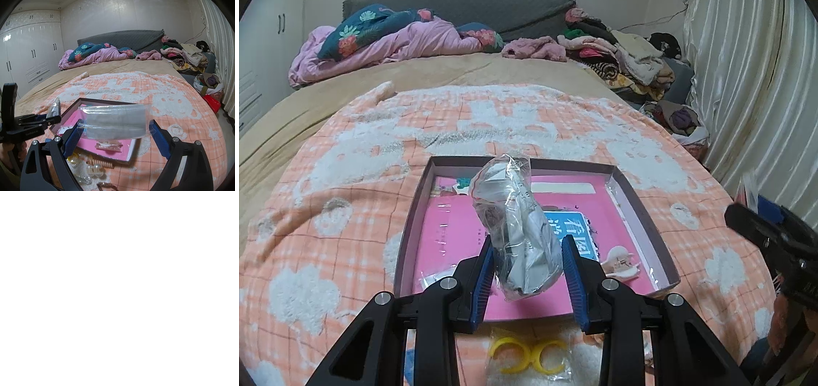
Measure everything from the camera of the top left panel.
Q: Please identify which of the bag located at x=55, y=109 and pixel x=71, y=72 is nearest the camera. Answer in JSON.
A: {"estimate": "bag located at x=55, y=109"}
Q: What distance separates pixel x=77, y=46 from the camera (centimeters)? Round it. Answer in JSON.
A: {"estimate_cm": 221}
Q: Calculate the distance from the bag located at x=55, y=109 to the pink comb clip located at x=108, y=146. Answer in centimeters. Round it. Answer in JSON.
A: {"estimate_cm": 17}
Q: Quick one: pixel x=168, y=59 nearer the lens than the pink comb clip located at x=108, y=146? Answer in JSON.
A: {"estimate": false}
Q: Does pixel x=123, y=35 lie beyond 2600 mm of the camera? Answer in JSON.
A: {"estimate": false}
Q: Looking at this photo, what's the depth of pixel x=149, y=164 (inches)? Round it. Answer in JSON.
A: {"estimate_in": 7}
